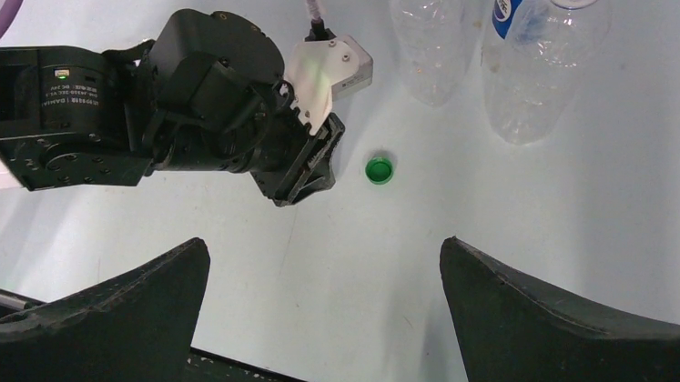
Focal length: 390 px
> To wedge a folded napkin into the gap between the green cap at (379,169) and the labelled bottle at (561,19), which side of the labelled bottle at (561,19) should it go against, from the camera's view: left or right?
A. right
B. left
B
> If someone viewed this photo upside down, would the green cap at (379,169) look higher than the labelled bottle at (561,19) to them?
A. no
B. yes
B
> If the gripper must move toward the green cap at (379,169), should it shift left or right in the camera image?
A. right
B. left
A
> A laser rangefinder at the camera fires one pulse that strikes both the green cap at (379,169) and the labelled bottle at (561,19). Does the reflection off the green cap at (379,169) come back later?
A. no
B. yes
B
